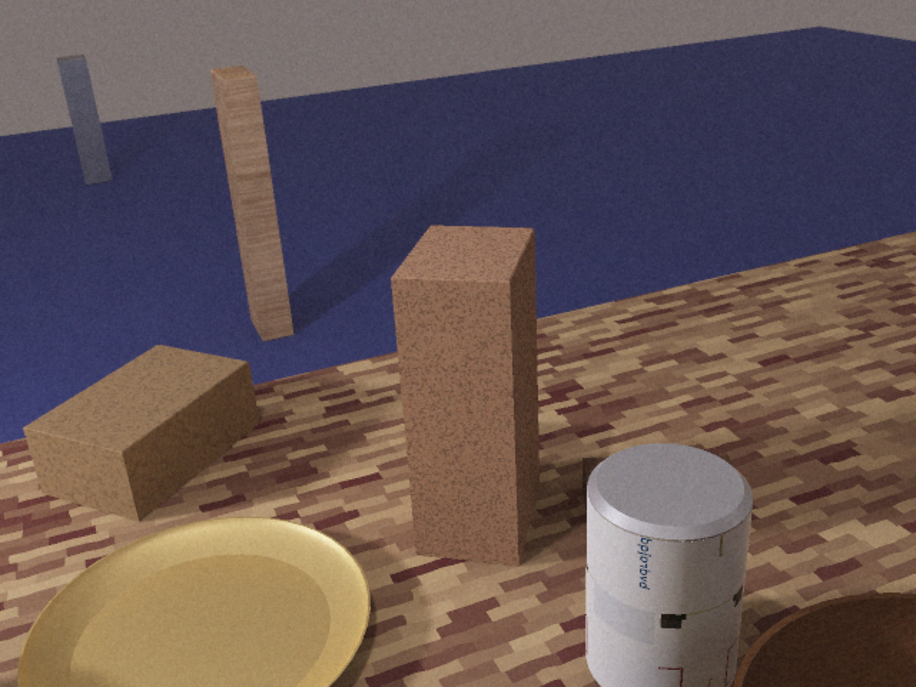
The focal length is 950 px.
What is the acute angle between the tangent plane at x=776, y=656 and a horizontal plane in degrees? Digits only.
64

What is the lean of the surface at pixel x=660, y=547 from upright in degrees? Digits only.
1

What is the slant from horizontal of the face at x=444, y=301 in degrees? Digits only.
90

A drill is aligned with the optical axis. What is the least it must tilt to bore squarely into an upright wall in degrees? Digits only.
26

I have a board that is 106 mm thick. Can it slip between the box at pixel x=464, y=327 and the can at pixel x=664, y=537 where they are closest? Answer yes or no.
no

